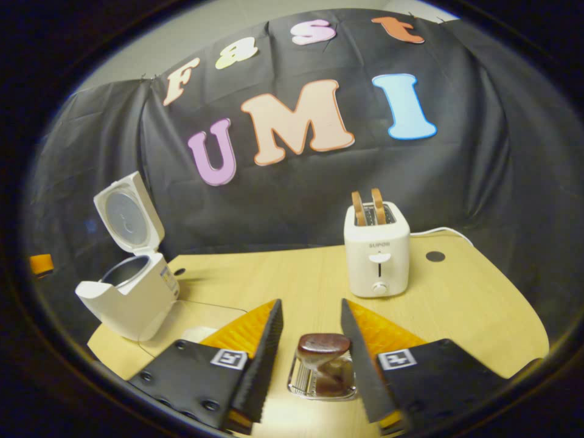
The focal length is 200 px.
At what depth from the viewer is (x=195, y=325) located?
13.92 inches

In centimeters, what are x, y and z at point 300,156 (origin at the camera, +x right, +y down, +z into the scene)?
(2.7, -24.9, 65.4)

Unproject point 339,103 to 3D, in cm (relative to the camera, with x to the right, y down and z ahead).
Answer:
(15.0, -45.7, 54.9)

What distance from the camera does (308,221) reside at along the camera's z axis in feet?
2.41

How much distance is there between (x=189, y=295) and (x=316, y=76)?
37.07 inches

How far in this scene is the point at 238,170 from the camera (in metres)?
0.75

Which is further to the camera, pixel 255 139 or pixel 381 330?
pixel 255 139

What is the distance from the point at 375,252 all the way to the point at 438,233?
43.3 cm

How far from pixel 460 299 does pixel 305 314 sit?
1.097 feet

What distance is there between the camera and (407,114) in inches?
18.90

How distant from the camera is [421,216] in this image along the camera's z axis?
22.28 inches

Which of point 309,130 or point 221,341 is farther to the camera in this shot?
point 309,130

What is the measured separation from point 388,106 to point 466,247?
0.58m

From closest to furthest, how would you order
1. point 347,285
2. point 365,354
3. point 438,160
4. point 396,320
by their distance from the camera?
point 365,354 → point 396,320 → point 347,285 → point 438,160

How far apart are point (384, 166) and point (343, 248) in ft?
1.13

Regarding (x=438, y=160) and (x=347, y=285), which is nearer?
(x=347, y=285)

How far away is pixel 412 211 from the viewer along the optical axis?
57.3 cm

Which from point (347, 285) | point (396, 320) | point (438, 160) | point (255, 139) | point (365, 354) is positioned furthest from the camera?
point (255, 139)

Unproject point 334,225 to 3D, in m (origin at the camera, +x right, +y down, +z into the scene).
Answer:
(0.158, 0.027, 0.706)

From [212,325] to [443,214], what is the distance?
795mm

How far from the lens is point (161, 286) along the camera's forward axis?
0.39 m

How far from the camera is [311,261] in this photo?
0.59m

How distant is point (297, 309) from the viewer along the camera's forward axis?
38.6cm
